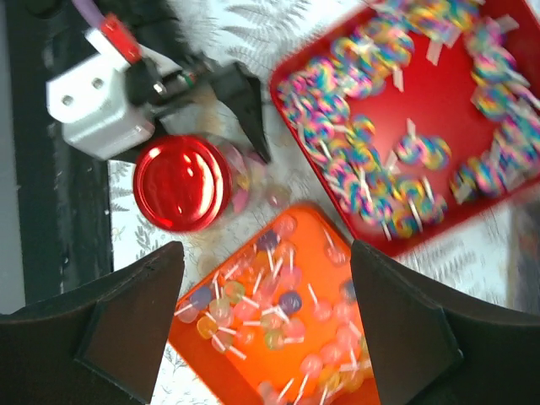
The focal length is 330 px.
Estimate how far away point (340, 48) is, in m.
0.286
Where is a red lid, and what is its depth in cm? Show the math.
Pixel: (182, 179)
Edges: (133, 183), (231, 183)
Apparent span = 231 - 133 = 98 px
Real span ≈ 6.2 cm
Depth = focal length * real span / apparent span = 330 * 6.2 / 98 = 20.9 cm
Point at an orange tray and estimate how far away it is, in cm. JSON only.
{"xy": [231, 377], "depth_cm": 34.1}
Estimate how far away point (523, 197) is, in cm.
28.6
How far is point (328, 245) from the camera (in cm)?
32.3
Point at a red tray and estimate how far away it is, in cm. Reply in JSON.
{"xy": [435, 99], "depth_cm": 29.1}
